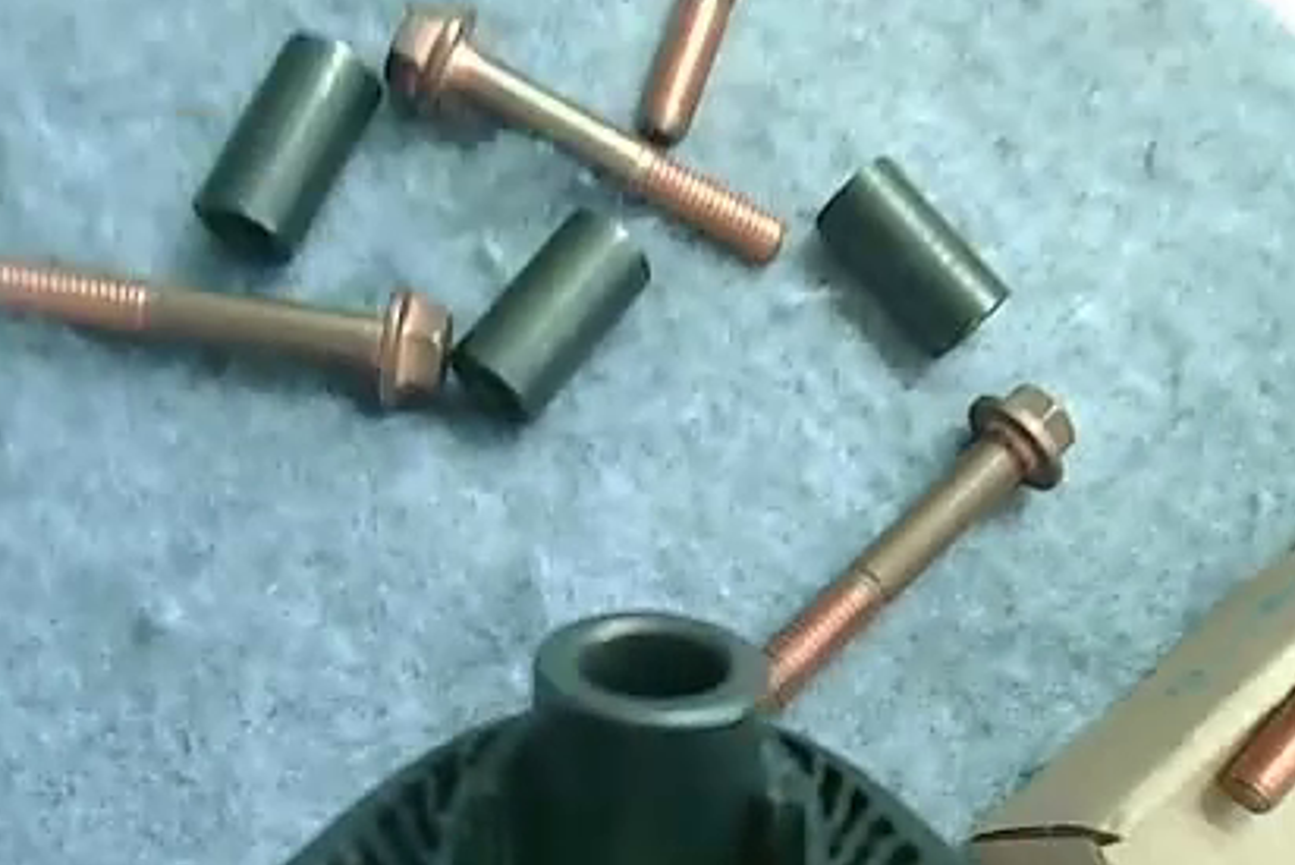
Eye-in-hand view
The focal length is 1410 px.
Centring the copper-coloured flanged bolt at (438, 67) horizontally in the photo means moving it to the right.
The translation of the copper-coloured flanged bolt at (438, 67) that puts it where the dark cylindrical metal sleeve at (306, 117) is, in camera coordinates, is 2.0 cm left, 1.1 cm down and 0.7 cm back.
